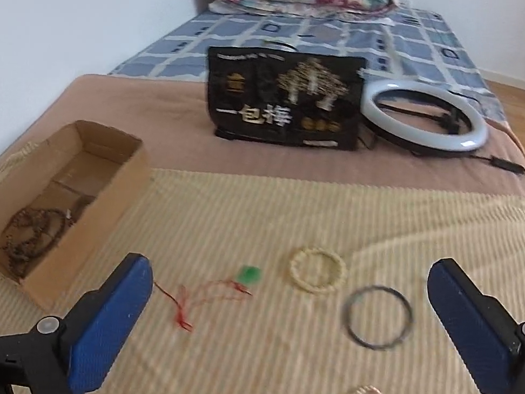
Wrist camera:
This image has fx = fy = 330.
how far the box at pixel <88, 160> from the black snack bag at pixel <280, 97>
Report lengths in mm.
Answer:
319 mm
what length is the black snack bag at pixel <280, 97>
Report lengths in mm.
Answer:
230 mm
